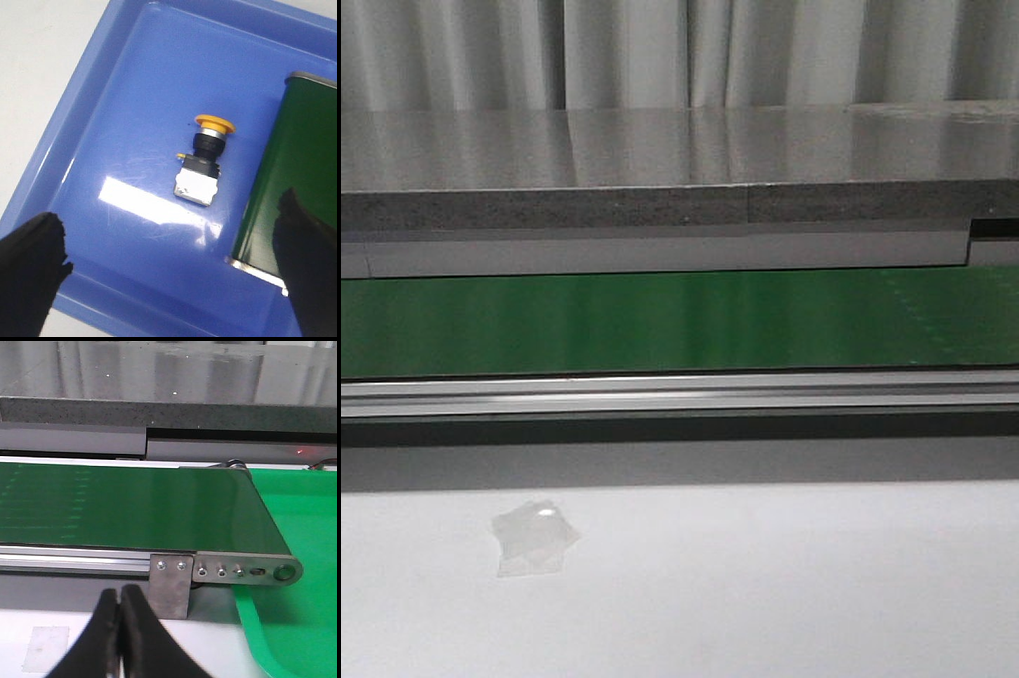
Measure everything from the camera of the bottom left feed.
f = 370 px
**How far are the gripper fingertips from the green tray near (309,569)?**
32.3 cm

